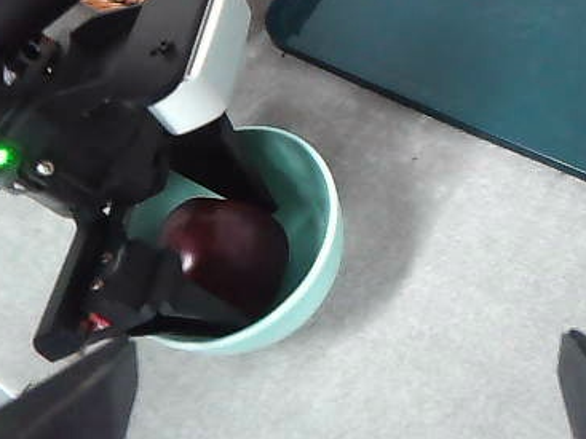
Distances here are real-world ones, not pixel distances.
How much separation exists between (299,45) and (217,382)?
21.4 cm

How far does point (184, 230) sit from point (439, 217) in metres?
0.139

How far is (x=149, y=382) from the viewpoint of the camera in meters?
0.397

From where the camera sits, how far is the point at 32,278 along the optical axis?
0.447 metres

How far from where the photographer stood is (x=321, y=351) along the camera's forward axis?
0.375 meters

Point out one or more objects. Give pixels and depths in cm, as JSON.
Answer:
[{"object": "bowl", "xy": [315, 203], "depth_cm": 37.0}, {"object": "plum", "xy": [225, 251], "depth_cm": 32.9}, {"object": "dark teal tray", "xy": [527, 18], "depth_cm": 41.6}]

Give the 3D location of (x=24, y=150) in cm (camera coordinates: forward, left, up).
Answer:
(25.6, 9.2, 2.4)

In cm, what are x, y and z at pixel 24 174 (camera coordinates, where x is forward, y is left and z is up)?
(26.1, 9.4, 1.6)

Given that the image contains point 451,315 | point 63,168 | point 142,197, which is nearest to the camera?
point 63,168

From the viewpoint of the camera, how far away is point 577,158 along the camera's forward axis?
1.206 feet

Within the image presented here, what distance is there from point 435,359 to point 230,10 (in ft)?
0.648

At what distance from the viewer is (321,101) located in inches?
17.31

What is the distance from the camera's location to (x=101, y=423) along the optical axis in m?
0.111

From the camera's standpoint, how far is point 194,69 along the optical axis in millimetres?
238

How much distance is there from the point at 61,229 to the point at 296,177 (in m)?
0.170

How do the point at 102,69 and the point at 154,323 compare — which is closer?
the point at 102,69

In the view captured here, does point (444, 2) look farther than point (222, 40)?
Yes

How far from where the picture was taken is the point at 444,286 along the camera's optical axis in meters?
0.369
